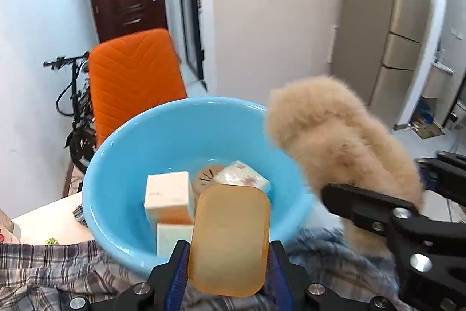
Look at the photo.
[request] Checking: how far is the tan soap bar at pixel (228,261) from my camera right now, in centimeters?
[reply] 11.3 centimeters
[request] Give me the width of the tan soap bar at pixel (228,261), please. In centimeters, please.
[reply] 4.0 centimeters
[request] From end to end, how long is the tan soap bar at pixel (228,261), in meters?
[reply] 0.061 meters
